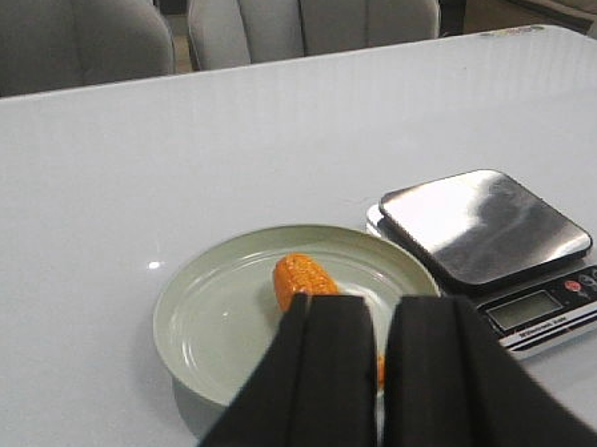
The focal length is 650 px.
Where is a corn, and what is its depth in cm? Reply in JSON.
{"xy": [304, 277], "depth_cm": 45.7}
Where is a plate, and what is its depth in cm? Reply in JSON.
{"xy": [207, 313], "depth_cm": 46.6}
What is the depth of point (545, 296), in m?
0.485
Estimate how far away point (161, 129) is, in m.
0.749
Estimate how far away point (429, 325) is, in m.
0.105
